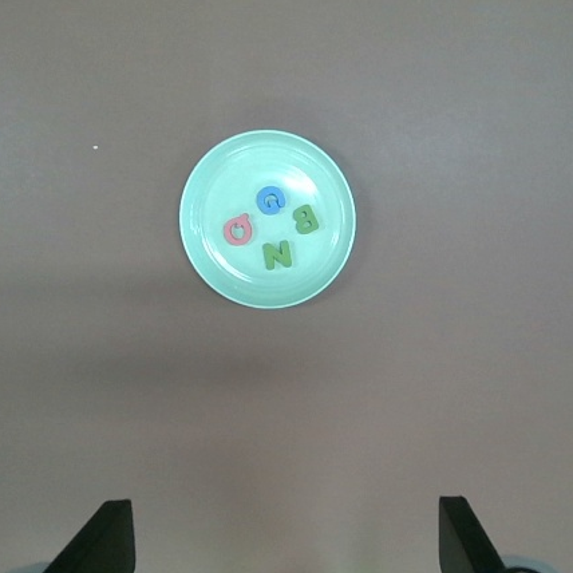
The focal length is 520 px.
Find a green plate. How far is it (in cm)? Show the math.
Position in the image: (268, 212)
Endpoints: (204, 156), (329, 281)
Apparent size = sqrt((329 - 204)^2 + (281 - 156)^2) = 177 px
Real size: about 19.6 cm
Depth = focal length * real size / apparent size = 520 * 19.6 / 177 = 57.6 cm
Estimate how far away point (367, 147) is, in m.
0.586
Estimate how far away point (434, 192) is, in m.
0.595
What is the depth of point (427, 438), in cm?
66.1
